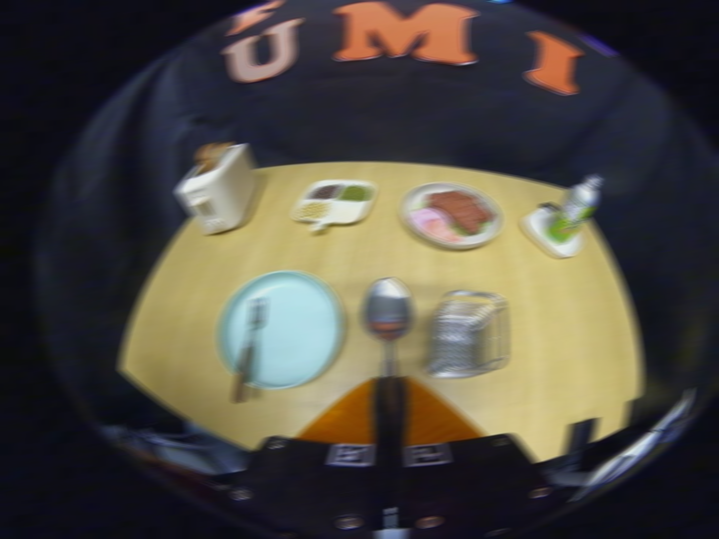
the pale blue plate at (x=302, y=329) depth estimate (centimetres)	34
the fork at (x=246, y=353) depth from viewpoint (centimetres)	29
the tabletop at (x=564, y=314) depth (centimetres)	30
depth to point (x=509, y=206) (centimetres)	47
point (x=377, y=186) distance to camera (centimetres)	55
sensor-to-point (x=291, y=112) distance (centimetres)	57
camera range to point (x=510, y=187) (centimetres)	52
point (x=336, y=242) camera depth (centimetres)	45
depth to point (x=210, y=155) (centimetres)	41
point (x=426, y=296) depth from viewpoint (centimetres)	36
